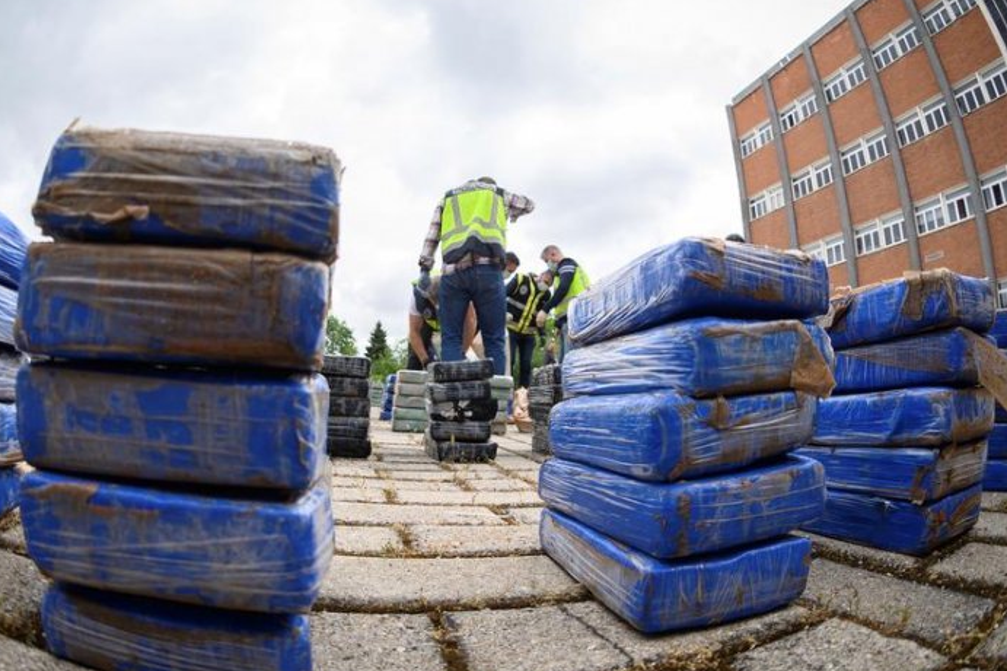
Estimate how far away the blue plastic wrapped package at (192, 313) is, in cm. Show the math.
Edge pixels: (19, 299), (328, 313)
True size ≈ 16.6 cm
Size in pixels = sqrt((328 - 19)^2 + (313 - 299)^2) = 309 px
Focal length ≈ 550 px
Depth = focal length * true size / size in pixels = 550 * 16.6 / 309 = 29.5 cm
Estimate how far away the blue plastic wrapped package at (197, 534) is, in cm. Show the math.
Edge pixels: (23, 536), (333, 546)
True size ≈ 16.6 cm
Size in pixels = sqrt((333 - 23)^2 + (546 - 536)^2) = 310 px
Depth = focal length * true size / size in pixels = 550 * 16.6 / 310 = 29.5 cm
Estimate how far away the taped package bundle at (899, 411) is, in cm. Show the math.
Edge pixels: (935, 269), (892, 551)
True size ≈ 29.5 cm
Size in pixels = sqrt((935 - 892)^2 + (551 - 269)^2) = 285 px
Depth = focal length * true size / size in pixels = 550 * 29.5 / 285 = 56.9 cm
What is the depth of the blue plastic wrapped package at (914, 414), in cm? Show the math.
Edge pixels: (814, 419), (994, 415)
True size ≈ 18.5 cm
Size in pixels = sqrt((994 - 814)^2 + (419 - 415)^2) = 180 px
Depth = focal length * true size / size in pixels = 550 * 18.5 / 180 = 56.5 cm
